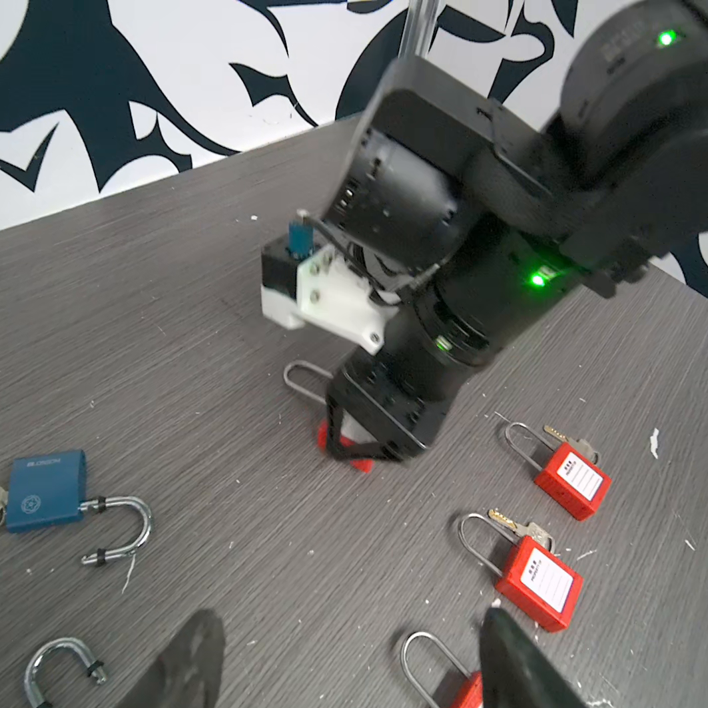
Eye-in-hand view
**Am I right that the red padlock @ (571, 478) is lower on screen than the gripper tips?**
No.

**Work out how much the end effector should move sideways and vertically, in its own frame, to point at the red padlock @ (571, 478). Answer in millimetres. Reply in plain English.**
You'd move 183 mm right and 136 mm down.

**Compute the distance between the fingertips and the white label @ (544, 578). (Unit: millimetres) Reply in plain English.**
About 262 mm from the white label @ (544, 578).

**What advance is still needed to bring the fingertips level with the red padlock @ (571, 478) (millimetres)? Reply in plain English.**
222 mm along the approach axis.

